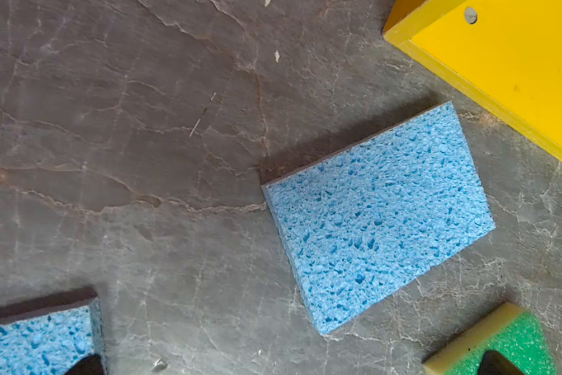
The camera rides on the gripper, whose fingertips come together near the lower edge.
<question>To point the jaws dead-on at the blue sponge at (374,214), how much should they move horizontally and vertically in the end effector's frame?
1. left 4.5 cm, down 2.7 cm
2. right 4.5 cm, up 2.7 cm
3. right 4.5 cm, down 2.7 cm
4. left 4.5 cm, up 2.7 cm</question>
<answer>3</answer>
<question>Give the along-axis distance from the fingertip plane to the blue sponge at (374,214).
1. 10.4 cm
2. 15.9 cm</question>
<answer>1</answer>
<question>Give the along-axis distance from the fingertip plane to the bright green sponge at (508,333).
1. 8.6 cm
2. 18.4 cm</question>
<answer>1</answer>
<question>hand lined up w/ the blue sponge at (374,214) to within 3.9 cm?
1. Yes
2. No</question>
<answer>2</answer>
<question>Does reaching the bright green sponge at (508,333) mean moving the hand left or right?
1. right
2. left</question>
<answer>1</answer>
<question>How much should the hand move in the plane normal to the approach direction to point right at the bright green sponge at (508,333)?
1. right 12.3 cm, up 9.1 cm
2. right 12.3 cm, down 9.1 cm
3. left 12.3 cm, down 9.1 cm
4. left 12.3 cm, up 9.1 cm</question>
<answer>2</answer>
